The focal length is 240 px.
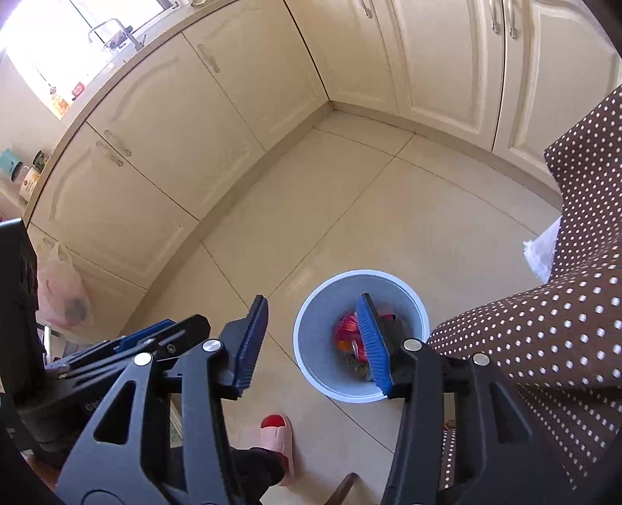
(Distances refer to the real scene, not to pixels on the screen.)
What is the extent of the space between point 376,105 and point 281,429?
1.24 metres

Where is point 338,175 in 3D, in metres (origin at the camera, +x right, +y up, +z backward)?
(0.103, 0.254, -0.930)

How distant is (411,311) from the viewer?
42.4 cm

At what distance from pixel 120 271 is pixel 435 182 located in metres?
1.30

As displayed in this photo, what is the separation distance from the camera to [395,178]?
0.83 meters

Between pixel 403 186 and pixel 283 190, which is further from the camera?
pixel 283 190

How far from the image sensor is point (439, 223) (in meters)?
0.69

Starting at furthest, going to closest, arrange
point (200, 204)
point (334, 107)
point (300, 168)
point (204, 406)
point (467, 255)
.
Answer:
point (334, 107) > point (300, 168) > point (200, 204) > point (467, 255) > point (204, 406)

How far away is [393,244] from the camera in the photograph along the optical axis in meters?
0.72

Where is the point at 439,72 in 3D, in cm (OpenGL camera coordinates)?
(39.9, 52.7, -53.8)

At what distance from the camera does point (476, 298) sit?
21.64 inches

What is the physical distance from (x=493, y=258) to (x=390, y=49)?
755mm

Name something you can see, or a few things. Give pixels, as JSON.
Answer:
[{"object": "plastic bag", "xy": [58, 291]}, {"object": "white cloth", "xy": [542, 249]}]

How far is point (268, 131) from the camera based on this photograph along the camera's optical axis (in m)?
0.97

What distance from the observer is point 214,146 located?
0.84m

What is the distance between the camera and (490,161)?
2.199ft

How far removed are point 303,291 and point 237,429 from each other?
55.5cm

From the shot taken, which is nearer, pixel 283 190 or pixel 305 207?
pixel 305 207
